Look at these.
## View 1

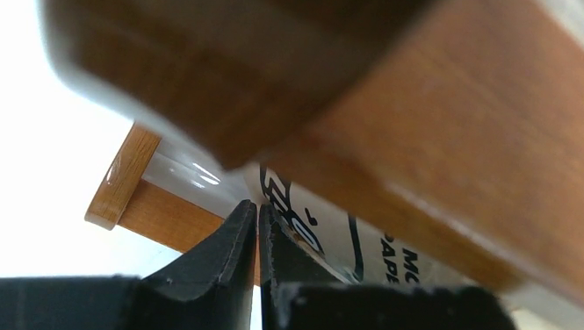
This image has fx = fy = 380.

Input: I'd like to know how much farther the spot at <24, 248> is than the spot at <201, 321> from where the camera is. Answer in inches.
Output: about 4.2 in
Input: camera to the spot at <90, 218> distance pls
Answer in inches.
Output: about 5.2 in
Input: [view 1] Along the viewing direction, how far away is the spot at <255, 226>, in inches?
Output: about 4.5 in
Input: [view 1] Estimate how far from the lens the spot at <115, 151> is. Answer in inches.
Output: about 6.4 in
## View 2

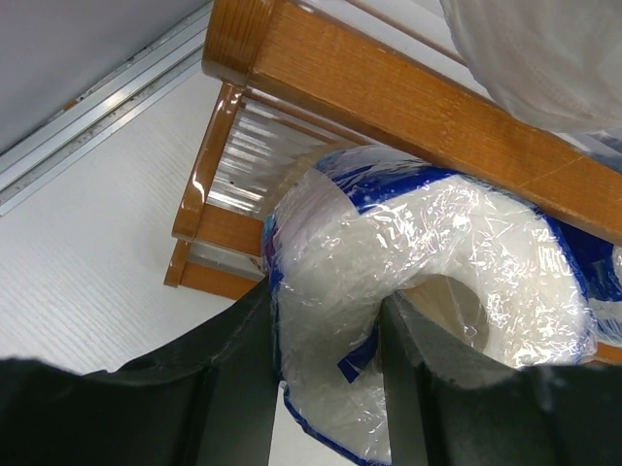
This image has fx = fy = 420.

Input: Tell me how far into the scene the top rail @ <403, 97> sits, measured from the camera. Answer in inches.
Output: about 4.3 in
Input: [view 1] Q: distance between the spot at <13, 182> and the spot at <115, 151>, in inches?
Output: about 1.7 in
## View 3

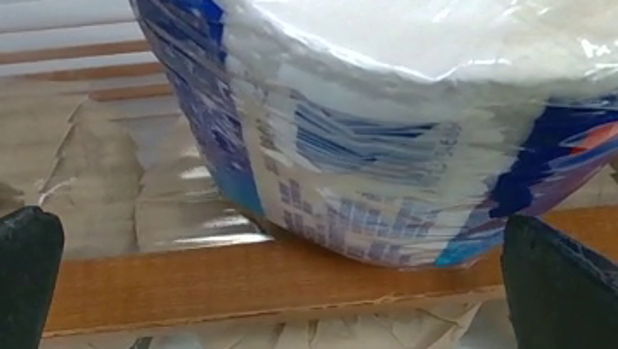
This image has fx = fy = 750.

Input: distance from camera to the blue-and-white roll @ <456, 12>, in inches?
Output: about 3.5 in
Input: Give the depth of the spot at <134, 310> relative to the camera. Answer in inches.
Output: about 7.4 in
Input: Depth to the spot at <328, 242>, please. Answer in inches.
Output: about 7.0 in
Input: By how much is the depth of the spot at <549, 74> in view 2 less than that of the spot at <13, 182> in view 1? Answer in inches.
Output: 2.0 in
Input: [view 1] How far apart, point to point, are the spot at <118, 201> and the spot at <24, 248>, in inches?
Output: about 2.3 in
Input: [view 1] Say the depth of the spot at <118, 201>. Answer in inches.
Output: about 5.2 in
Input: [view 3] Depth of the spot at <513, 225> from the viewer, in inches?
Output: about 5.6 in
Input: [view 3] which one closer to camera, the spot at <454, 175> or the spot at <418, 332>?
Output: the spot at <454, 175>
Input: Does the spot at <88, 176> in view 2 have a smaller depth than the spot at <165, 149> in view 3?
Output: no
